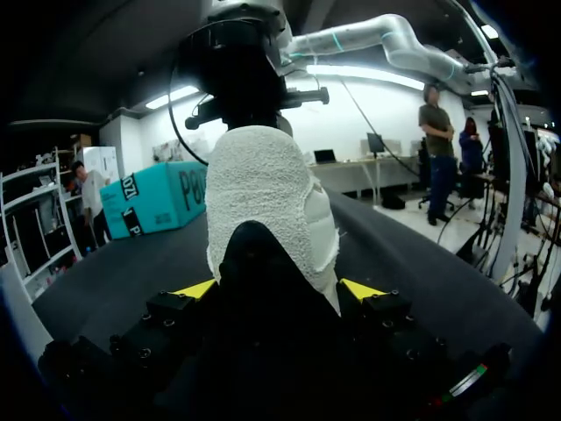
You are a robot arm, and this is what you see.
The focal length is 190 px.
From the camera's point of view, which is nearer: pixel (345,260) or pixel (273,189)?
Pixel (273,189) is in front.
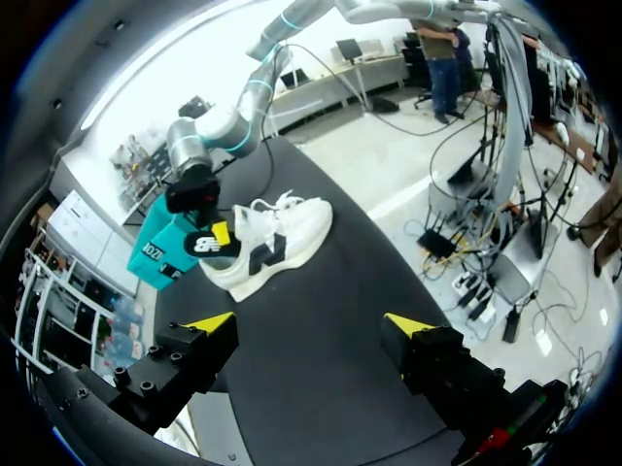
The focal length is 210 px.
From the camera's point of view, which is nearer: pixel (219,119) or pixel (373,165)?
Pixel (219,119) is in front.
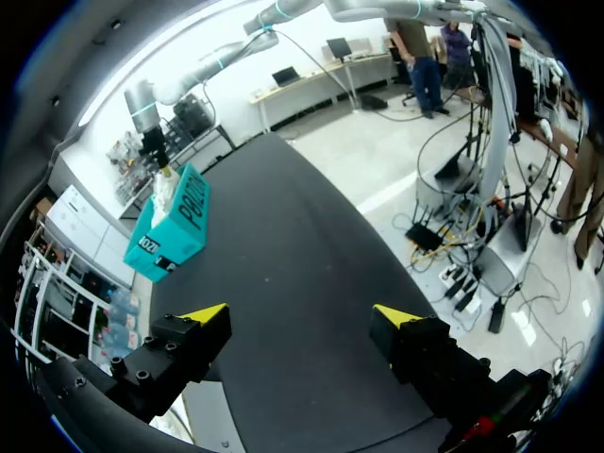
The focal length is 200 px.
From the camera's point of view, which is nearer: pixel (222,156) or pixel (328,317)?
Pixel (328,317) is in front.
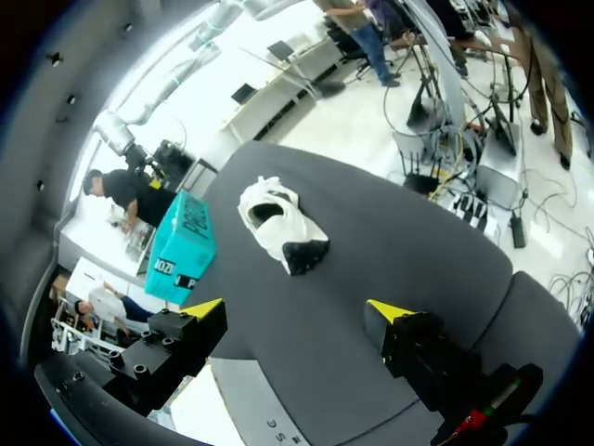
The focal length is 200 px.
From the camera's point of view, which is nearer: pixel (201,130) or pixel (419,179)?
Pixel (419,179) is in front.
